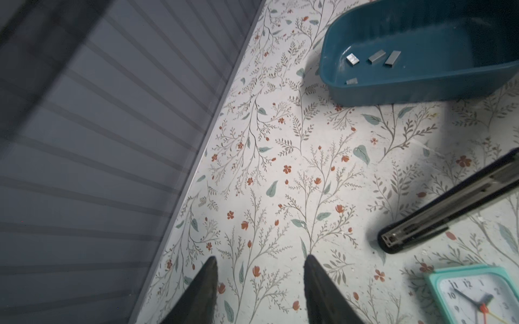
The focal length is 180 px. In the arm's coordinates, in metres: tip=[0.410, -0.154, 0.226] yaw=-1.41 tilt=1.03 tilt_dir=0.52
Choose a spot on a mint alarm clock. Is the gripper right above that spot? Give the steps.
Mint alarm clock: at (474, 292)
Spot straight below the gripper: (333, 262)
Offset right in the image ~ 0.129 m
Offset up in the image ~ -0.025 m
Image right, in the arm's axes = (cos(yaw), sin(yaw)) = (cos(-1.41), sin(-1.41)) = (0.160, -0.987)
Image up, in the arm's axes = (-sin(yaw), cos(yaw)) = (0.987, 0.160)
Move = offset right * image right + offset up * image up = 0.129 * (0.160, -0.987) + (-0.025) * (0.987, 0.160) = (-0.004, -0.131) m
Target = tip + move = (0.410, -0.154) + (-0.004, -0.131) = (0.406, -0.285) m
Distance to move = sqrt((-0.004)**2 + (-0.131)**2) = 0.131 m
Lined up (within 0.02 m)? 0.131 >= 0.02, so no
